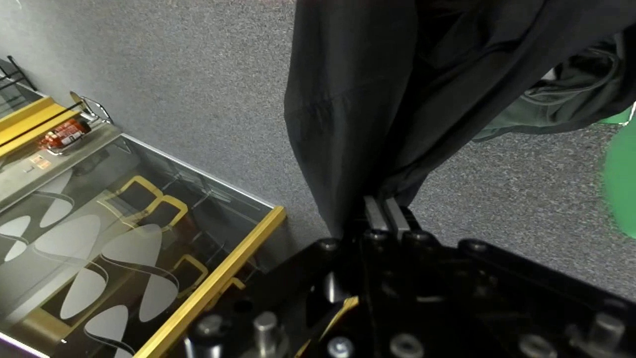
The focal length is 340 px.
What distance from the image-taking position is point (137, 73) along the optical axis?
2.930 metres

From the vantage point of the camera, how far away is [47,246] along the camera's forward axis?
122.75 inches

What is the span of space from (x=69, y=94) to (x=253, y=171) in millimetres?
3328

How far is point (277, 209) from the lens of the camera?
117.08 inches

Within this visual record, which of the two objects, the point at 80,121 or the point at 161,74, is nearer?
the point at 161,74

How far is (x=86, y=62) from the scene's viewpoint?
342.1 cm

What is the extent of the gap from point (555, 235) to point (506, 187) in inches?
12.45

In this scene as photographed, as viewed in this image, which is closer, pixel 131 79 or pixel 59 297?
pixel 59 297

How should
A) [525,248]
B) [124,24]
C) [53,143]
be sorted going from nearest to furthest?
[525,248], [124,24], [53,143]

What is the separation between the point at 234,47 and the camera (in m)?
1.981

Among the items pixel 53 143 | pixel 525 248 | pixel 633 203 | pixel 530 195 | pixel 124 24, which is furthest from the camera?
pixel 53 143

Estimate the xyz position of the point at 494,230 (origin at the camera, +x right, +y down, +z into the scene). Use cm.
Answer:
(92.4, 26.6, 173.1)

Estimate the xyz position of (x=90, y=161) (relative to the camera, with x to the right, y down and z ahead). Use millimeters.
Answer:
(-2638, -198, 4032)

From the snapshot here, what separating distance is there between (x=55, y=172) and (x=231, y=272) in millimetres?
2679

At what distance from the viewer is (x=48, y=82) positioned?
461.9 centimetres

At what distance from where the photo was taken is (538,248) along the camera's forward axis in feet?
5.368

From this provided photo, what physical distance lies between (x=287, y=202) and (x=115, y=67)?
78.85 inches

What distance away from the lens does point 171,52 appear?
2403mm

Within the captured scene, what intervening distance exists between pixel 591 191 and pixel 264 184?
7.077 ft

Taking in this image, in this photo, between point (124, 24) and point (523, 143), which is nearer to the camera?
point (523, 143)

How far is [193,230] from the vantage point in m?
3.474

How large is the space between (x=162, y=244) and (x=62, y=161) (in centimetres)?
194.9

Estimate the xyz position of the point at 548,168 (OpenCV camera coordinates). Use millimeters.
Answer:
(937, -41, 1355)
